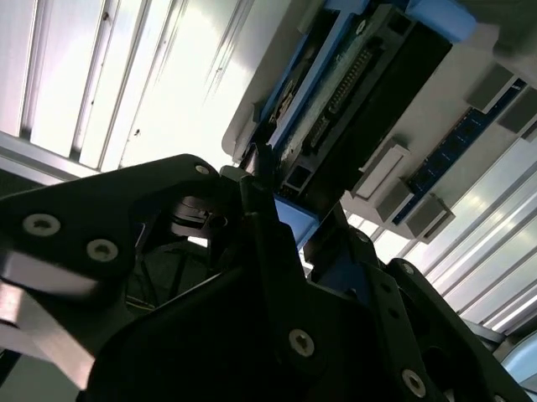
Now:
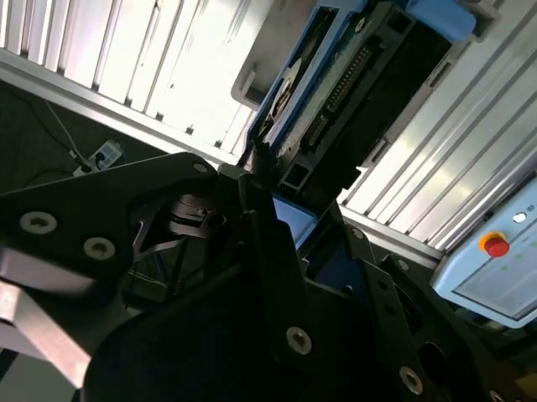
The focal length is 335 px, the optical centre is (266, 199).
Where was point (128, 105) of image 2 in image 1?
[77, 158]
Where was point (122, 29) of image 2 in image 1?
[56, 52]
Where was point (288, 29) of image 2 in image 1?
hidden
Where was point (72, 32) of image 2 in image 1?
out of view
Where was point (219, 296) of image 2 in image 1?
on the gripper
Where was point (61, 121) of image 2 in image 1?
hidden
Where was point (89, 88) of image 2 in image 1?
[17, 135]
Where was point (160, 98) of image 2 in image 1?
[121, 148]
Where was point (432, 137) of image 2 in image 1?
[507, 199]
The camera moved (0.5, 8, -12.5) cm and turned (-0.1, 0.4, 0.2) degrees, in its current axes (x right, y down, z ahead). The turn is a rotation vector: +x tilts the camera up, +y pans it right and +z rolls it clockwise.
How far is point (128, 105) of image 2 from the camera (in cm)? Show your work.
Match in image 1: (77, 158)
Lens distortion: small
With the camera's turn undone = (77, 158) rotated by (0.1, -0.4, -0.2) degrees = (74, 158)
Shift in x = 74 - 128 = -54 px
Pixels from centre = 74 - 266 = -192 px
Depth = (focal length * move right - pixels from centre * move ahead) / shift = (335 * 0.5 - (-192) * (-12.5)) / (-54) = (167.5 - 2400) / (-54) = -2232.5 / (-54) = 41.3 cm
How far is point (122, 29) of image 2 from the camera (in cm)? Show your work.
Match in image 1: (56, 52)
Lens distortion: small
With the camera's turn undone = (56, 52) rotated by (0.1, -0.4, -0.2) degrees = (52, 51)
Shift in x = 52 - 122 = -70 px
Pixels from centre = 52 - 266 = -214 px
Depth = (focal length * move right - pixels from centre * move ahead) / shift = (335 * 0.5 - (-214) * (-12.5)) / (-70) = (167.5 - 2675) / (-70) = -2507.5 / (-70) = 35.8 cm
